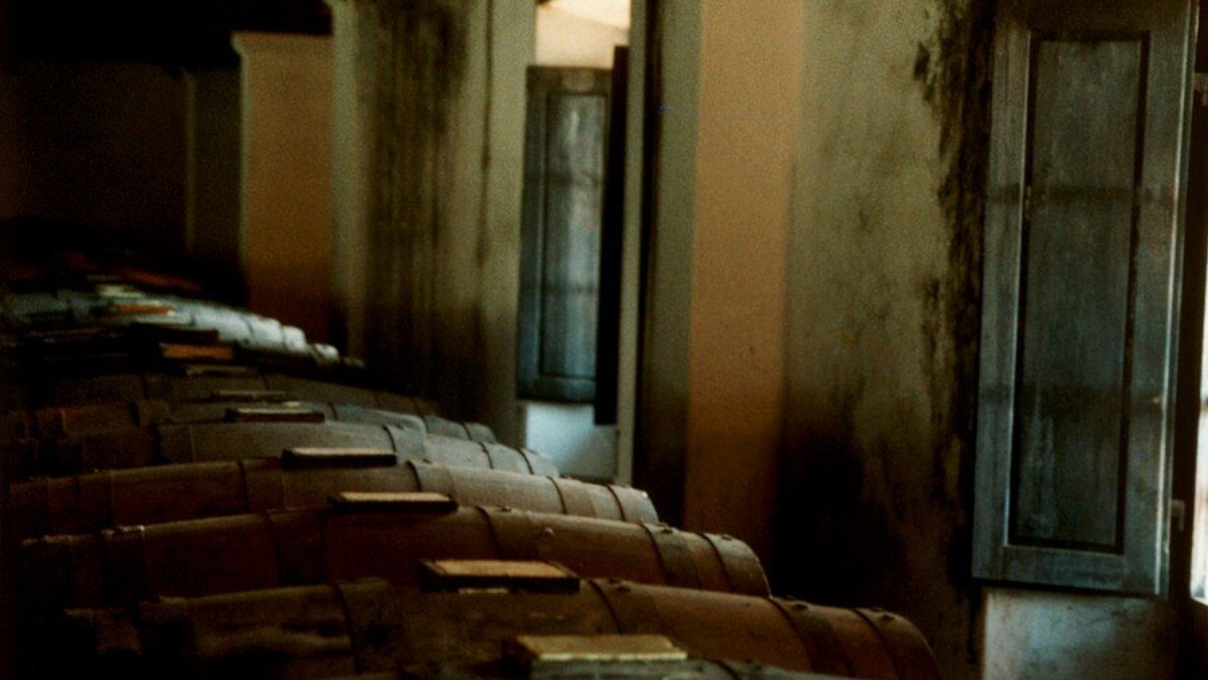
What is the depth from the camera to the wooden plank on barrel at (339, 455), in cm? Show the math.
Edge pixels: (279, 457), (398, 457)
Actual size across the line of sight ≈ 30.7 cm
Size in pixels = 398 - 279 = 119 px
Focal length ≈ 1790 px
Depth = focal length * actual size / size in pixels = 1790 * 30.7 / 119 = 461.8 cm
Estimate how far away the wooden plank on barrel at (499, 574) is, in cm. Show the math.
Edge pixels: (420, 574), (577, 576)
Actual size across the line of sight ≈ 28.2 cm
Size in pixels = sqrt((577 - 420)^2 + (576 - 574)^2) = 157 px
Depth = focal length * actual size / size in pixels = 1790 * 28.2 / 157 = 321.5 cm
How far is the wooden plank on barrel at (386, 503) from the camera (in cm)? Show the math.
Edge pixels: (330, 501), (457, 502)
Actual size across the line of sight ≈ 28.1 cm
Size in pixels = sqrt((457 - 330)^2 + (502 - 501)^2) = 127 px
Depth = focal length * actual size / size in pixels = 1790 * 28.1 / 127 = 396.1 cm
